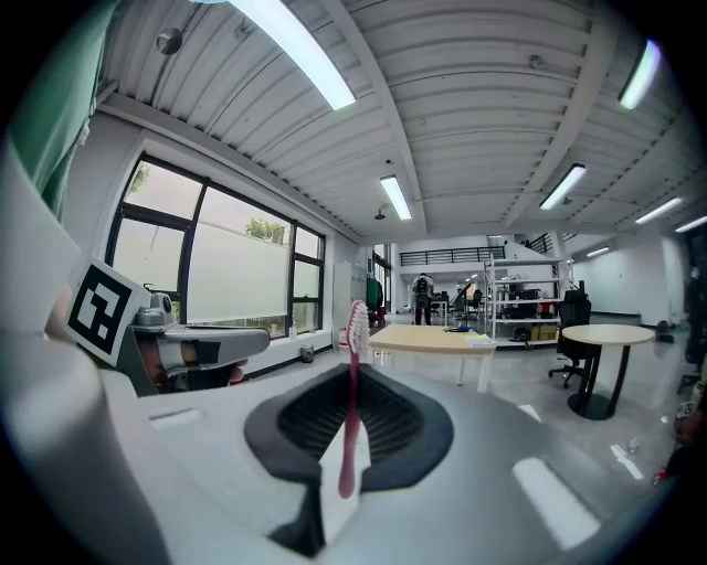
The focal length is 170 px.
the depth at the spot at (444, 209)? Answer: 2.94 meters
Would you say the spot at (396, 362) sits under 1 meter away from the camera? Write 1 for yes and 0 for no. Answer: 0
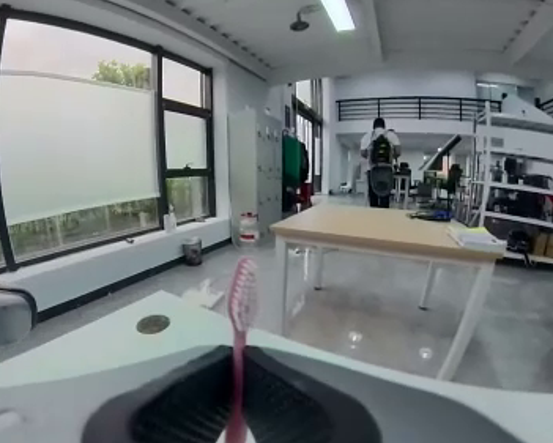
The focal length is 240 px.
the depth at the spot at (65, 37)? Answer: 1.31 meters
Would you say the spot at (300, 174) sits under 1.9 meters away from the camera? Write 1 for yes and 0 for no. Answer: 0
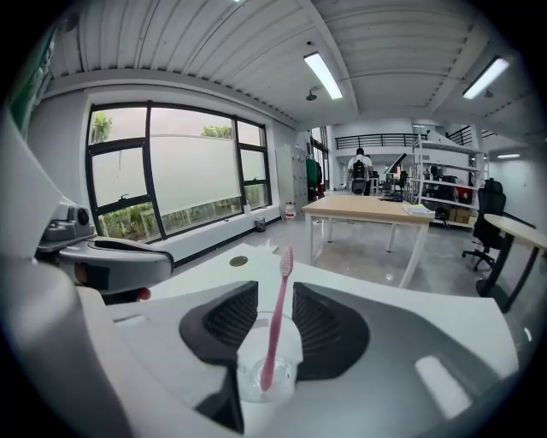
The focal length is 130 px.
the depth at the spot at (177, 281)? Answer: 0.28 meters
Would you say the spot at (289, 212) sits under 7 meters away from the camera? Write 1 for yes and 0 for no. Answer: 1
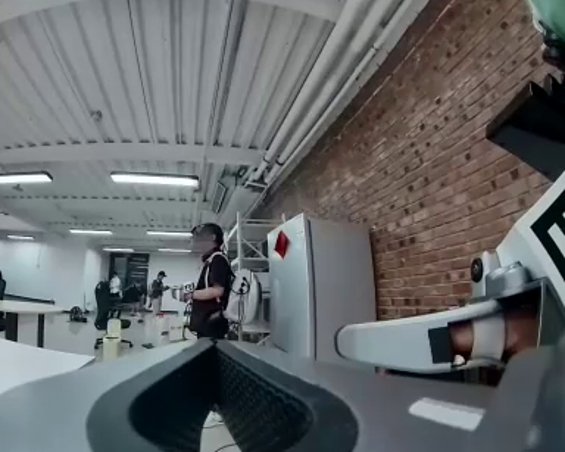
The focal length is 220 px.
the depth at the spot at (211, 133)? Answer: 2.34 meters
Would you say the spot at (292, 127) sits under 1 meter away from the camera? Write 1 for yes and 0 for no. Answer: 0
